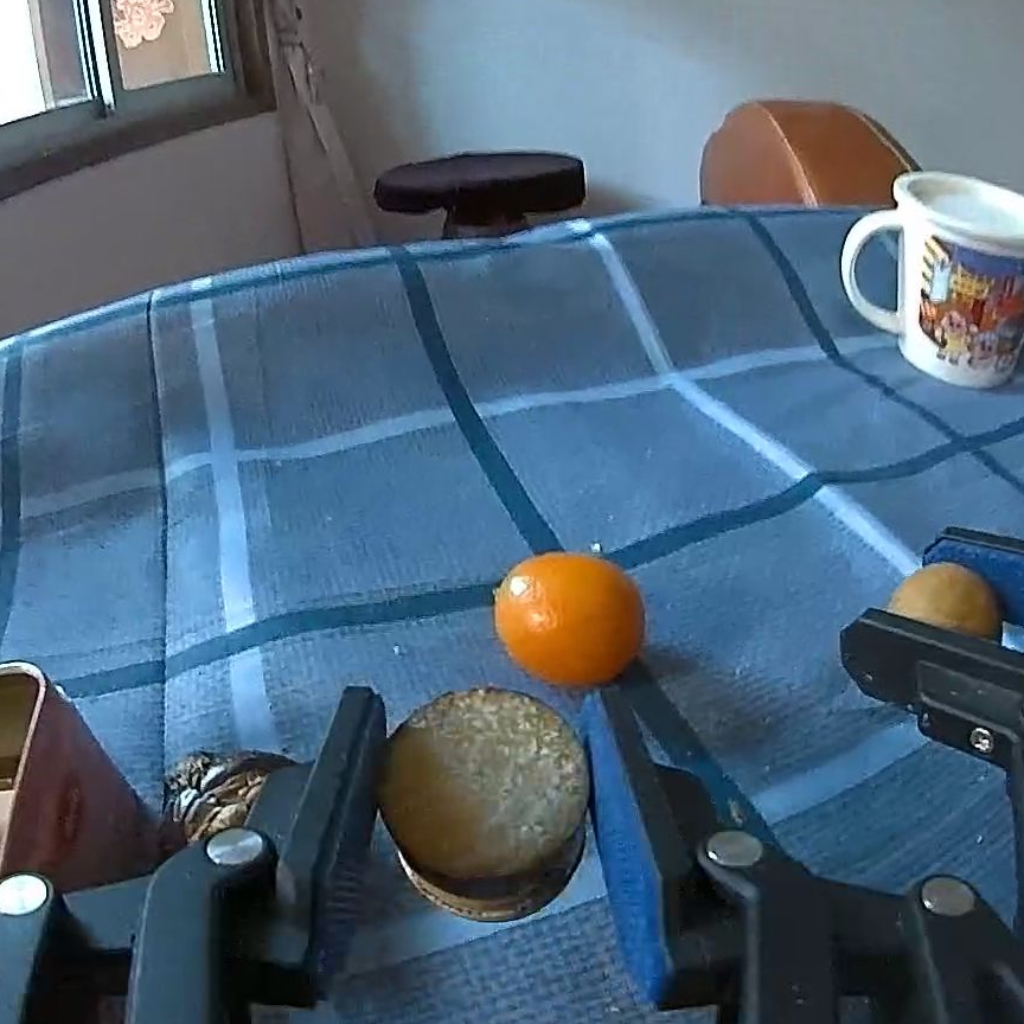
<question>If this image were shown on a transparent display and viewed from its front, is the dark wrinkled fruit at (222, 789) to the right or left of the orange at (568, 618)?</question>
<answer>left</answer>
<question>Is the orange at (568, 618)'s pixel column index in the image lower than the dark wrinkled fruit at (222, 789)'s?</question>
<answer>no</answer>
